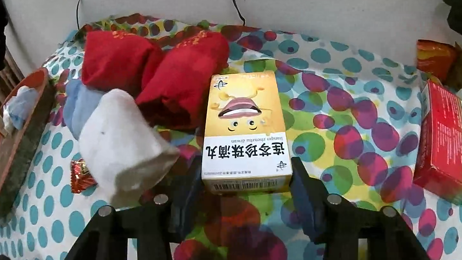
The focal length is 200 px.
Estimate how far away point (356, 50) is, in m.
0.210
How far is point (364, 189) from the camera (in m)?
0.113
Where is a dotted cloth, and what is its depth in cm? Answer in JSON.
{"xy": [343, 118], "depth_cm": 15.1}
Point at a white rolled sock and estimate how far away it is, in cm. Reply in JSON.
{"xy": [125, 146], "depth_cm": 8.9}
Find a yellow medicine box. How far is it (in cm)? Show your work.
Position in the image: (246, 132)
Edge pixels: (204, 133), (285, 131)
Size in the image = sqrt((285 - 204)^2 + (133 - 131)^2) = 81 px
Physical size ≈ 4.9 cm
Depth = focal length * physical size / size in the image = 200 * 4.9 / 81 = 12.1 cm
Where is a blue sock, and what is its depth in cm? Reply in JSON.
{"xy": [79, 108], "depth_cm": 12.9}
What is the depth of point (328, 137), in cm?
14.2
